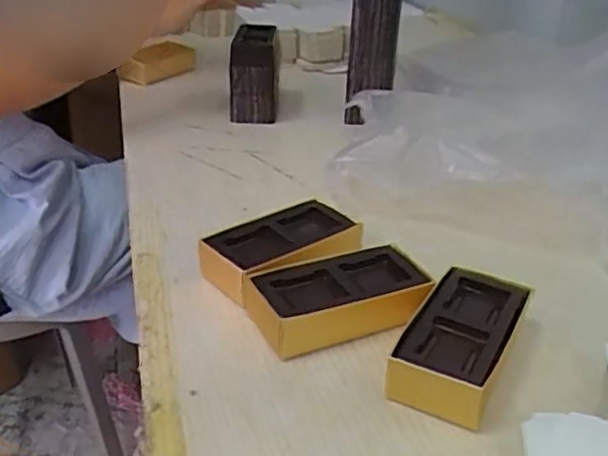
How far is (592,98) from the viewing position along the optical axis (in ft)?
1.738

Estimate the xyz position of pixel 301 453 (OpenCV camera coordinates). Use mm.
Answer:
(-2, 118, 329)

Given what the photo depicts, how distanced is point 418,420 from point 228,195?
31.1 cm

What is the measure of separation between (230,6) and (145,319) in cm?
80.0

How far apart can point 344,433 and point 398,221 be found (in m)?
0.264

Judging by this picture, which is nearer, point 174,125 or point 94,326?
point 174,125

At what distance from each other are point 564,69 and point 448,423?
37.3 centimetres

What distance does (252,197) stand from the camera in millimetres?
590

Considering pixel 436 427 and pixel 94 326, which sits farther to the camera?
pixel 94 326

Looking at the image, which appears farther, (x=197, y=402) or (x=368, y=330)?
(x=368, y=330)

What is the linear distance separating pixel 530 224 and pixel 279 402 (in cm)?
29.6

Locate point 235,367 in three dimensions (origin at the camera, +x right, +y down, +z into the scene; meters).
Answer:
(-0.042, 0.086, 0.387)

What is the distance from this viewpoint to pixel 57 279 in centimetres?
83.1

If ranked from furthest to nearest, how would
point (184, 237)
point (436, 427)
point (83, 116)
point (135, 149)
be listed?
point (83, 116) → point (135, 149) → point (184, 237) → point (436, 427)

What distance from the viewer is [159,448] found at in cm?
33.0

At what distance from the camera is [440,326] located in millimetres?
383

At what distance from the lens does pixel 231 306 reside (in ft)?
1.432

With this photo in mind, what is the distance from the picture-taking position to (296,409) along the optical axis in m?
0.356

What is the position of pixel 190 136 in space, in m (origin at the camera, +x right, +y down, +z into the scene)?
(-0.128, -0.103, 0.710)

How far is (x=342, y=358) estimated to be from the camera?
0.395 metres

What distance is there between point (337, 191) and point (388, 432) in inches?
10.62

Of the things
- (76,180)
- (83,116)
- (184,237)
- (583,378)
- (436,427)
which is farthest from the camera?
(83,116)

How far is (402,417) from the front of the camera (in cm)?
35.7
